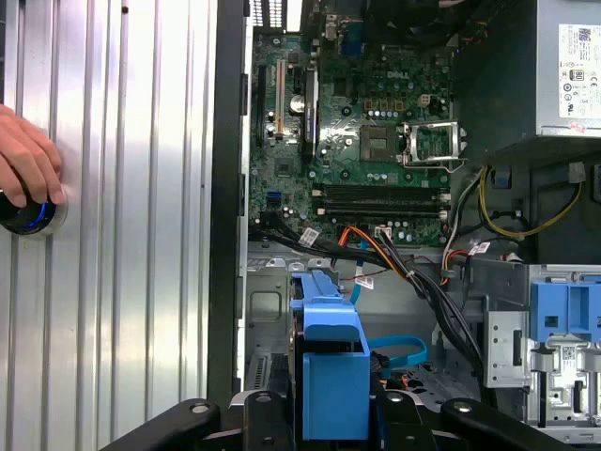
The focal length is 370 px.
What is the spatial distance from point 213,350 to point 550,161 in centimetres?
38.8

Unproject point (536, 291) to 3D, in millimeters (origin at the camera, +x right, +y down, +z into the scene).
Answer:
(186, 48, 288)

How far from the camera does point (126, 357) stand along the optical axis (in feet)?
1.444

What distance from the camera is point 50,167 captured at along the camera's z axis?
406 millimetres

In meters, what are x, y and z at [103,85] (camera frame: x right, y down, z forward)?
(-0.235, -0.175, 0.446)

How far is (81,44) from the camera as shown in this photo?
17.55 inches

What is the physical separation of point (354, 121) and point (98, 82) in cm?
31.2

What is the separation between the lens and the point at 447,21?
35.2 cm

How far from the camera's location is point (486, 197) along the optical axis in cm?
45.2

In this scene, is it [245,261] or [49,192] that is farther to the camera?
[49,192]

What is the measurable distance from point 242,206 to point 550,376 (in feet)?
0.917

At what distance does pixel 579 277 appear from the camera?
0.297 meters

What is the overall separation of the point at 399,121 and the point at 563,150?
169 mm

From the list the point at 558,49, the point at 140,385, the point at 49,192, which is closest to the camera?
the point at 558,49

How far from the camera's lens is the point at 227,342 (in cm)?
27.3

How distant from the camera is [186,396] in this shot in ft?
1.445

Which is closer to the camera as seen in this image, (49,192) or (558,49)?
(558,49)

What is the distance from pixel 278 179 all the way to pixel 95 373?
31.5 centimetres

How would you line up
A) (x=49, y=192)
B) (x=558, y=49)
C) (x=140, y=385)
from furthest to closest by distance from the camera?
(x=140, y=385), (x=49, y=192), (x=558, y=49)

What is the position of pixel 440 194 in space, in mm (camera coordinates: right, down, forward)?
(163, -40, 425)

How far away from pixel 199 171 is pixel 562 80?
0.371m

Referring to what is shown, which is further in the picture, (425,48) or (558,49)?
(425,48)

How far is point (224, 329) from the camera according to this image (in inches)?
10.74
